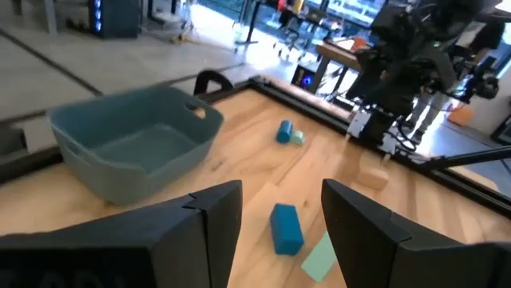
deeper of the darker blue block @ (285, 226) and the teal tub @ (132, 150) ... teal tub
